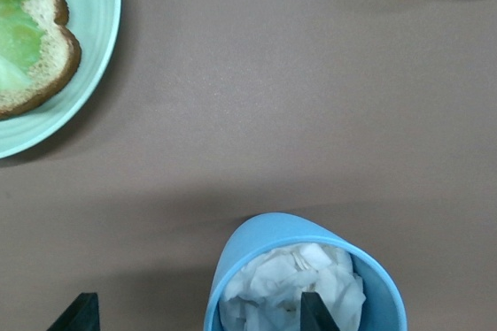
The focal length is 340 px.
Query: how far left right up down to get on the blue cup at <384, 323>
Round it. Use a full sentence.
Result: For a straight-on approach to the blue cup at <384, 323>, shift the end effector 0.08 meters to the right and 0.00 meters down.
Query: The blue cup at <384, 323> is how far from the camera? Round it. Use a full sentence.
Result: In camera coordinates, the blue cup at <384, 323> has a depth of 0.14 meters.
